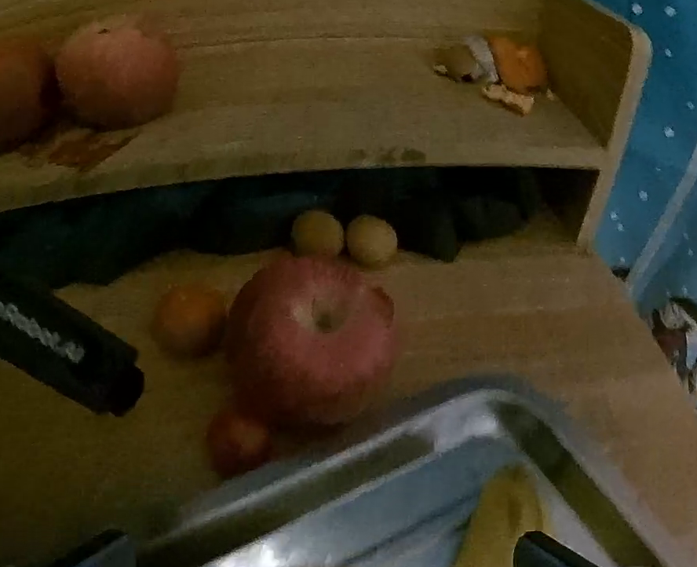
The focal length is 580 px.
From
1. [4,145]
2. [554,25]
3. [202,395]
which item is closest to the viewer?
[202,395]

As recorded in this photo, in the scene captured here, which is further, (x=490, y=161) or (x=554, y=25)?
(x=554, y=25)

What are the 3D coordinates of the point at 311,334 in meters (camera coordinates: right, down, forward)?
(-0.013, 0.018, 0.208)

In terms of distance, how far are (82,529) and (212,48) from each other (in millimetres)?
273

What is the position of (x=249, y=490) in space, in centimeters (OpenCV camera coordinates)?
(-3.5, 7.3, 19.8)

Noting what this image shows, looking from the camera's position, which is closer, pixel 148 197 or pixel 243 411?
pixel 243 411

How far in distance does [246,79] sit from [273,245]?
0.341ft

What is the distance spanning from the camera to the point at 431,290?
0.988 ft

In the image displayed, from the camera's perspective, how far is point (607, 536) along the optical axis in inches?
7.62

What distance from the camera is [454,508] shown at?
0.207 m

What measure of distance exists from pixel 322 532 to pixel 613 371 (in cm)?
16.1

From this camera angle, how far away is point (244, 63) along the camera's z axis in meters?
0.335

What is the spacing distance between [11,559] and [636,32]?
37.2 cm

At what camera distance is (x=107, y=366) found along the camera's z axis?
0.425 ft

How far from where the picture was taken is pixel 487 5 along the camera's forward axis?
336 millimetres

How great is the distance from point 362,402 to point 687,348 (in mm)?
412

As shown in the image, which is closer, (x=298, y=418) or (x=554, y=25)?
(x=298, y=418)

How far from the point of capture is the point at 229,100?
314 mm

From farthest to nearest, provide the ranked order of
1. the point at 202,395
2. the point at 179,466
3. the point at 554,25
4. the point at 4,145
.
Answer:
1. the point at 554,25
2. the point at 4,145
3. the point at 202,395
4. the point at 179,466

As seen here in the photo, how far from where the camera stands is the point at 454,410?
22.9 cm

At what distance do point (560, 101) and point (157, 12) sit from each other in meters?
0.242

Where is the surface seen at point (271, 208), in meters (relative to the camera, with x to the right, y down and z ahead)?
(-0.039, -0.040, 0.304)

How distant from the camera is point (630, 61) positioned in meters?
0.262
